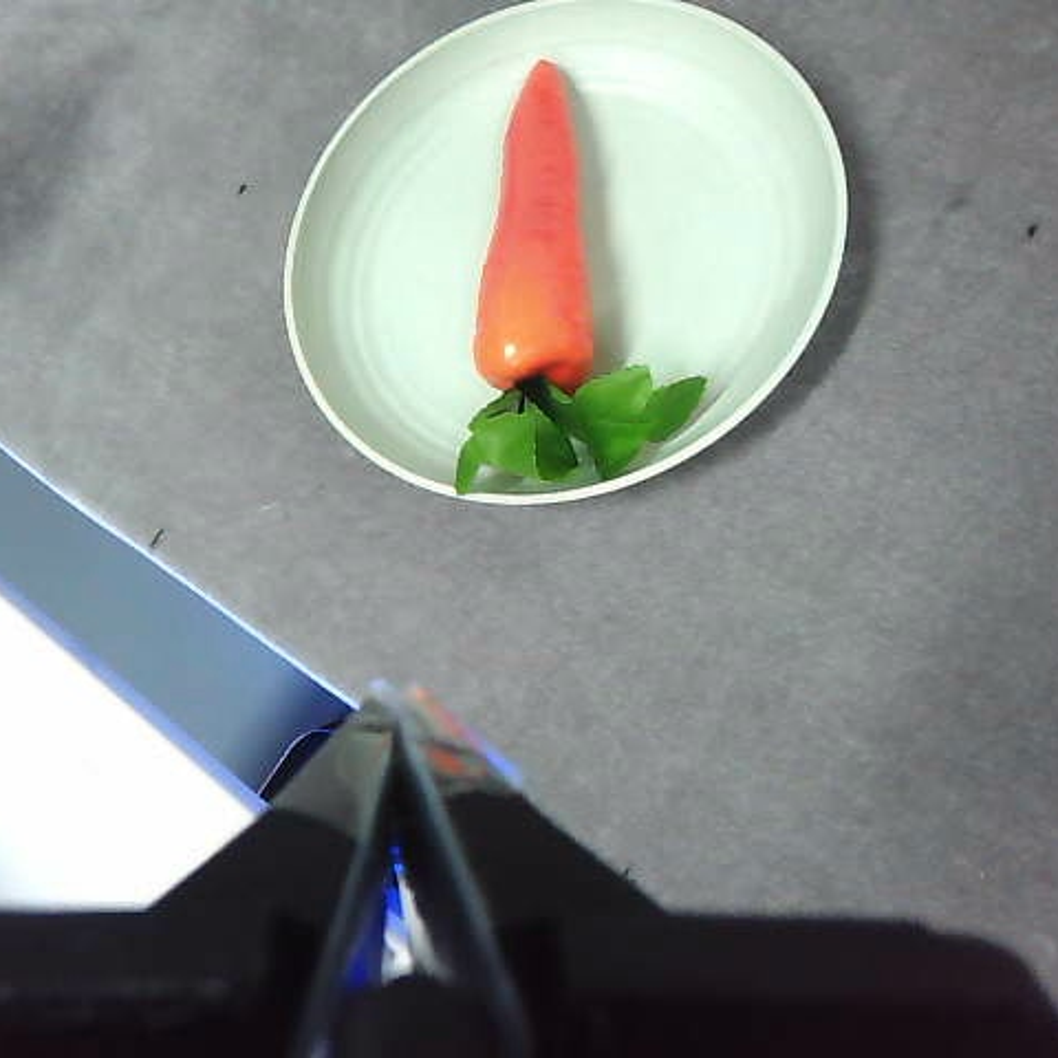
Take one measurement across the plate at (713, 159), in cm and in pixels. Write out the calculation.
True size ≈ 19.7 cm
Opposite edges: (287, 252), (840, 252)
Apparent size = 840 − 287 = 553 px
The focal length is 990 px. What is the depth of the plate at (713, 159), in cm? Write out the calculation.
Depth = focal length × true size ÷ apparent size = 990 × 19.7 ÷ 553 = 35.3 cm
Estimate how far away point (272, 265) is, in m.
0.422
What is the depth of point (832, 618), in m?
0.315
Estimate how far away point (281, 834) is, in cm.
9.2
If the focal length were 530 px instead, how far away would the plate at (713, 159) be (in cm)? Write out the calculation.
Depth = focal length × true size ÷ apparent size = 530 × 19.7 ÷ 553 = 18.9 cm
